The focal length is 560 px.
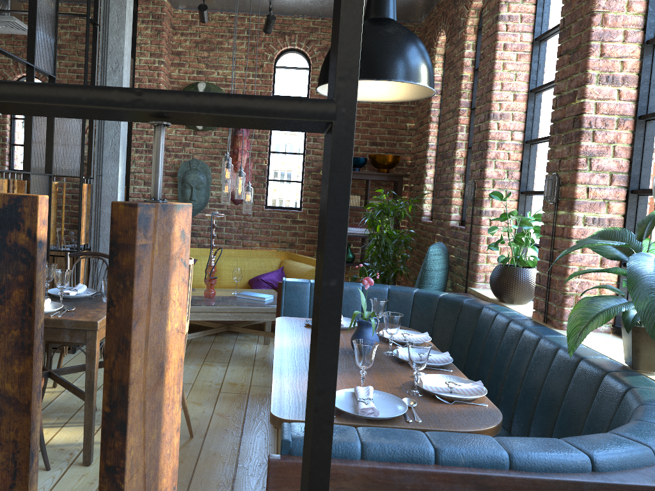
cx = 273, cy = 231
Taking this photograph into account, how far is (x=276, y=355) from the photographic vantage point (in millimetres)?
2539

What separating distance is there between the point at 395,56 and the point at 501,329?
155 centimetres

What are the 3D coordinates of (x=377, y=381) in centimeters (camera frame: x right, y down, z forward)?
(41, 60, 225)

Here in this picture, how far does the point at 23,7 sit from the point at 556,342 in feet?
20.2

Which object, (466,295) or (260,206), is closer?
(466,295)

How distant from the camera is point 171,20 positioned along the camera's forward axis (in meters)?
6.01

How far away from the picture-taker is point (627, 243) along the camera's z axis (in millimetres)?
2069

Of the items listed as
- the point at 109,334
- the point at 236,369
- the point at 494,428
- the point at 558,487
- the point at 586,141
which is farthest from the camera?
the point at 236,369

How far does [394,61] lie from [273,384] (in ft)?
4.46

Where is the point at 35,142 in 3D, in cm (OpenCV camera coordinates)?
(-189, -70, 446)

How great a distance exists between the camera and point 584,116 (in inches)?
103

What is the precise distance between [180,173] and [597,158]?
14.2 ft

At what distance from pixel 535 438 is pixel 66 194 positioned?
5762mm

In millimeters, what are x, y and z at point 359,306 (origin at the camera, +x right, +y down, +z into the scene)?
(556, 492, 3670)

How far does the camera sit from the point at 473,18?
14.7 feet

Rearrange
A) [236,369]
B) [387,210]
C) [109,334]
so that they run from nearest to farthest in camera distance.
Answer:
[109,334], [236,369], [387,210]

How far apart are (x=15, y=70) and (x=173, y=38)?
5.83 ft

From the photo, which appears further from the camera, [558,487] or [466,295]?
[466,295]

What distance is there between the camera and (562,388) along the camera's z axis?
225 cm

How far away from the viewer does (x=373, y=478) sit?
49.8 inches

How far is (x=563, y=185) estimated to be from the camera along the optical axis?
2765 millimetres

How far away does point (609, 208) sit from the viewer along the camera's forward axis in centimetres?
265

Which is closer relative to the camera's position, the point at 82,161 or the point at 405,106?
the point at 82,161
